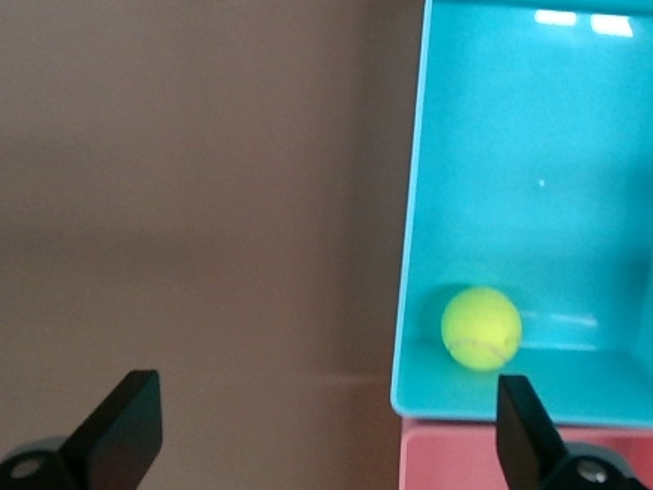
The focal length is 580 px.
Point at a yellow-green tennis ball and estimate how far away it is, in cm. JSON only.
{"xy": [481, 325], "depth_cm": 45.1}
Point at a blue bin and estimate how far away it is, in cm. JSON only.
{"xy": [597, 106], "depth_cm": 48.1}
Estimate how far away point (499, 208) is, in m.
0.497
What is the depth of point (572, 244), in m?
0.504
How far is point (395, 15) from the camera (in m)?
0.462
